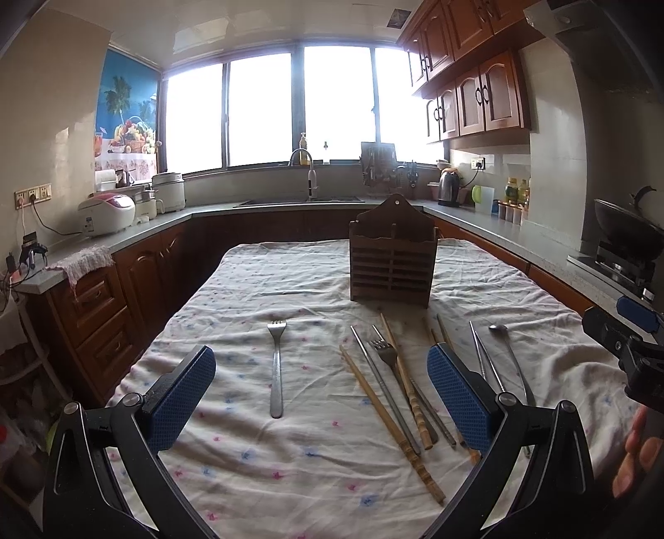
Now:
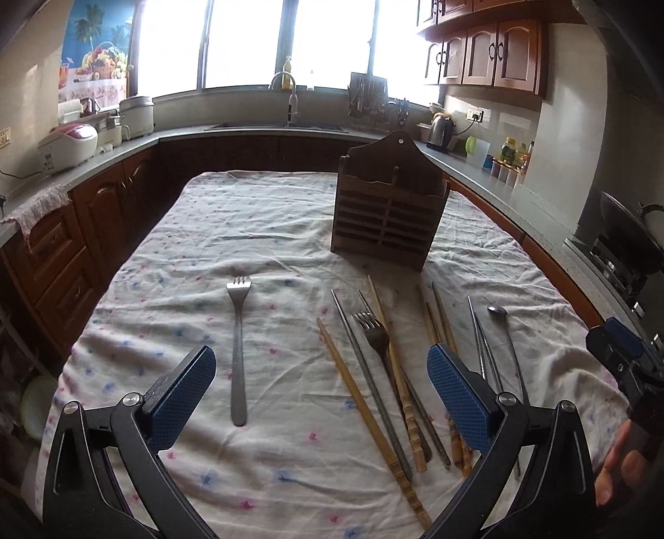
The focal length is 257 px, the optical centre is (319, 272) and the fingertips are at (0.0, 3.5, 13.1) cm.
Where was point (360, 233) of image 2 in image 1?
[372, 282]
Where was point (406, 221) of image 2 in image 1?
[407, 266]
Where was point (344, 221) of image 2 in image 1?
[358, 273]
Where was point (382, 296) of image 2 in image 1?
[392, 327]
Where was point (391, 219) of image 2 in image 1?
[395, 267]
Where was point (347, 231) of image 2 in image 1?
[362, 281]
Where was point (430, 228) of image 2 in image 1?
[429, 269]
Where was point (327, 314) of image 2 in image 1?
[347, 342]
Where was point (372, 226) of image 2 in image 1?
[381, 274]
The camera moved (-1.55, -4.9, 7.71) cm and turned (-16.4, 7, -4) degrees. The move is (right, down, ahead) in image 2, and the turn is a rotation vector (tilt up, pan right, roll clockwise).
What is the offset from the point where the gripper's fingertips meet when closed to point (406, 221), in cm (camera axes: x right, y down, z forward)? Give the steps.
Match in image 1: (407, 266)
Lens distortion: small
With the camera's turn undone = (407, 266) rotated by (16.4, -7, 4) degrees = (379, 197)
Shift in x = 379 - 406 = -27 px
Pixels from centre = 379 - 319 = 60 px
Depth = (focal length × move right - pixels from centre × move ahead) / shift = (257 × (-1.55) - 60 × 7.71) / (-27) = (-398.35 - 462.6) / (-27) = -860.95 / (-27) = 31.9 cm
Right of the camera ≈ 11.4 cm
Down from the camera ≈ -6.6 cm
Offset = (right, down, depth) - fingertips = (11.4, -6.6, 31.9) - (0.0, 3.5, 13.1) = (11.4, -10.1, 18.8) cm
Between the fingers? no
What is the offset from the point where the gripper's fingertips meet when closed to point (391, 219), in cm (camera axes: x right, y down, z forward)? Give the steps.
Match in image 1: (395, 267)
Lens distortion: small
With the camera's turn undone = (395, 267) rotated by (16.4, -7, 4) degrees = (367, 197)
Shift in x = 367 - 391 = -24 px
Pixels from centre = 367 - 319 = 48 px
Depth = (focal length × move right - pixels from centre × move ahead) / shift = (257 × (-1.55) - 48 × 7.71) / (-24) = (-398.35 - 370.08) / (-24) = -768.43 / (-24) = 32.0 cm
Right of the camera ≈ 9.3 cm
Down from the camera ≈ -6.8 cm
Offset = (right, down, depth) - fingertips = (9.3, -6.8, 32.0) - (0.0, 3.5, 13.1) = (9.3, -10.3, 18.9) cm
Between the fingers? no
